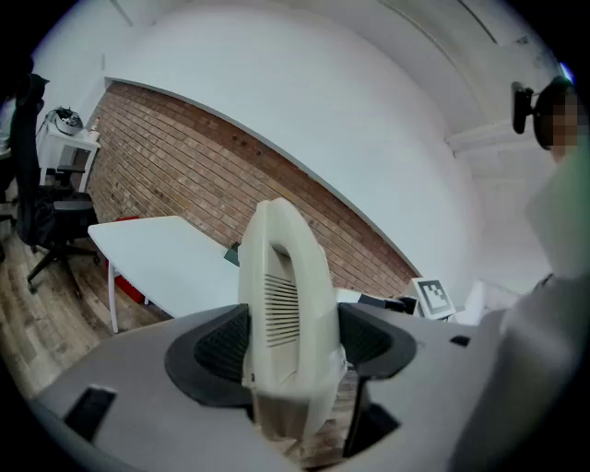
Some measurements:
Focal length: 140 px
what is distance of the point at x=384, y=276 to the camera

Roughly 1114 millimetres from the viewpoint.

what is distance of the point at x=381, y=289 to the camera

Roughly 1137 millimetres from the viewpoint.

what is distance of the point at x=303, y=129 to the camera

Roughly 680 millimetres from the viewpoint.

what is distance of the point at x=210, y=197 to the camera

Roughly 798 millimetres from the viewpoint.

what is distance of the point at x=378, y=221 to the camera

Roughly 847 millimetres from the viewpoint.

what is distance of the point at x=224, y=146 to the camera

Roughly 756 millimetres from the viewpoint.

